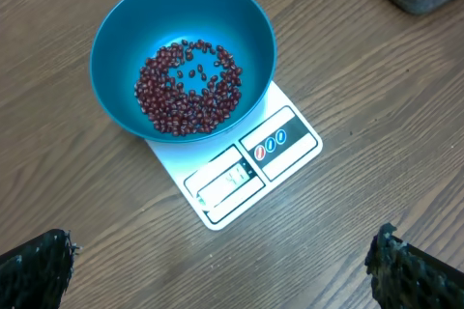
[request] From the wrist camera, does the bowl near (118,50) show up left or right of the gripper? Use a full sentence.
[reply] The bowl near (118,50) is positioned to the gripper's left.
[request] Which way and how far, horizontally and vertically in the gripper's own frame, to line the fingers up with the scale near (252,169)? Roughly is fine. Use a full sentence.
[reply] The alignment correction needed for the scale near (252,169) in gripper coordinates is 3cm right and 10cm down.
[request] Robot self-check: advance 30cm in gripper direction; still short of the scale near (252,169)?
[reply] No
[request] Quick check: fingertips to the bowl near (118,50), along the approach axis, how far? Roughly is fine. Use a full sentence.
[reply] Along the gripper's pointing direction, the bowl near (118,50) lies ahead of the fingertips by 25cm.
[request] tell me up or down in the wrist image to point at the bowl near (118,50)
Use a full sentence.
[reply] The gripper, to aim squarely at the bowl near (118,50), must move in the image up.
